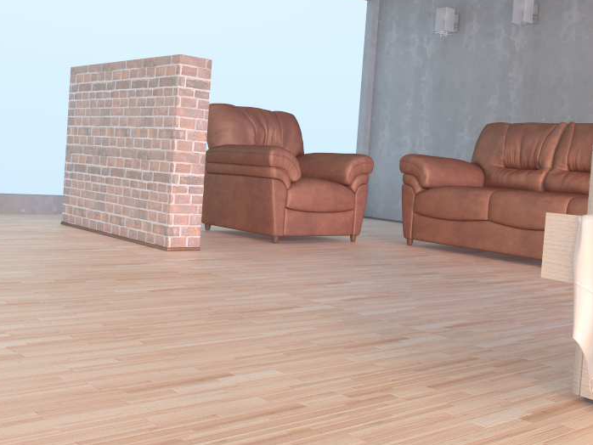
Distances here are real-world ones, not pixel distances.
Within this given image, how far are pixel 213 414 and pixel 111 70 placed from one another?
351 centimetres

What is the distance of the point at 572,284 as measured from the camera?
12.5 ft

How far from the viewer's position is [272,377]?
5.98 ft

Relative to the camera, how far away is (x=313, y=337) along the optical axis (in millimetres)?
2269

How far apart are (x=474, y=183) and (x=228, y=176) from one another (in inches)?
71.2

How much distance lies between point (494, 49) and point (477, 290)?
159 inches

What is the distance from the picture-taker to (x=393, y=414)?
1.59m

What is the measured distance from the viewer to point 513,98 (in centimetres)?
666

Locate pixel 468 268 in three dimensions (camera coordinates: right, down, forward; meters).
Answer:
(0.97, 0.26, 4.21)

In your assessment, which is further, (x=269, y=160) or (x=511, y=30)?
(x=511, y=30)

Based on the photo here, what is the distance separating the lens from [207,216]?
539cm

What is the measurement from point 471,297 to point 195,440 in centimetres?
204

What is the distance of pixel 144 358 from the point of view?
6.31 feet

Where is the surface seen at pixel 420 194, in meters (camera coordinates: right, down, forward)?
(0.87, -0.20, 5.21)

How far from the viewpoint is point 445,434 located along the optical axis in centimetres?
149

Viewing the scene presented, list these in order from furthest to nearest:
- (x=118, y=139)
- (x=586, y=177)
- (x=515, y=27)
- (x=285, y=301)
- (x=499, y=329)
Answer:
(x=515, y=27), (x=586, y=177), (x=118, y=139), (x=285, y=301), (x=499, y=329)

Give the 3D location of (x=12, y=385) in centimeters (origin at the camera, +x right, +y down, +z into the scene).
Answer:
(-60, 35, 165)

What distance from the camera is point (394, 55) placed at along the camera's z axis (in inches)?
307

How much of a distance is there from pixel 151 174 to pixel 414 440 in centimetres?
307

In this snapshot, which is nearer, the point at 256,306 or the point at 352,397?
the point at 352,397

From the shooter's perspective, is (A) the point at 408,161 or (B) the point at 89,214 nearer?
(B) the point at 89,214

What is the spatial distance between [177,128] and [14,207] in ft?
7.59

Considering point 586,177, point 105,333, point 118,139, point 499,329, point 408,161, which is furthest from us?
point 408,161
